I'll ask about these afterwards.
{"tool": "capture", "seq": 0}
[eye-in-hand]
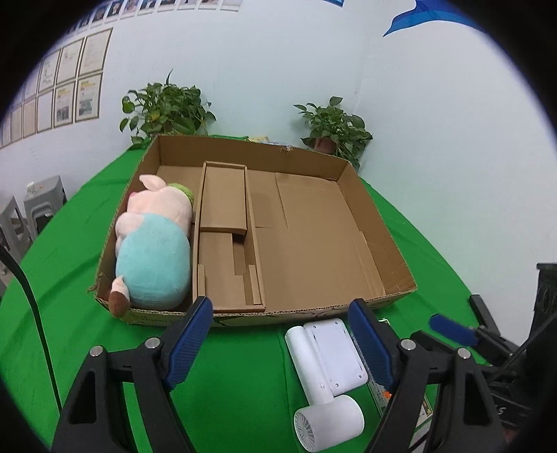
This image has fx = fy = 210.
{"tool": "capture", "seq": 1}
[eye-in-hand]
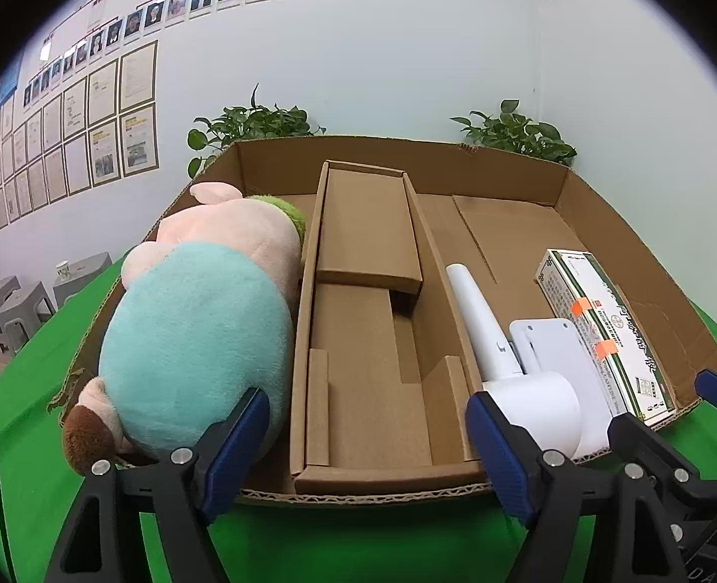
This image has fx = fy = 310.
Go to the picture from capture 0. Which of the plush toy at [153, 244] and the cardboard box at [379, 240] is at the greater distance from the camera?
The cardboard box
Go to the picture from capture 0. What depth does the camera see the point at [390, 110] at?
About 83.2 centimeters
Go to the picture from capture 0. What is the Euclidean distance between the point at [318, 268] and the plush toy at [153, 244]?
About 26.0 centimeters
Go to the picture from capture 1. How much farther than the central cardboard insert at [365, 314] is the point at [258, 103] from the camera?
About 81.4 centimeters
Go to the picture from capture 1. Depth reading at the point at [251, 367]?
About 11.2 centimeters
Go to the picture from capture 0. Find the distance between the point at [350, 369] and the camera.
About 22.8 centimeters
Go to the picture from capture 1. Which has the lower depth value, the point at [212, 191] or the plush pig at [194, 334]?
The plush pig at [194, 334]
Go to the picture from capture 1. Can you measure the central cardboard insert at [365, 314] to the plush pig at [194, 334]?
About 10.3 centimeters
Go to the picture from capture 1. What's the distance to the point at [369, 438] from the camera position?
About 12.9 centimeters
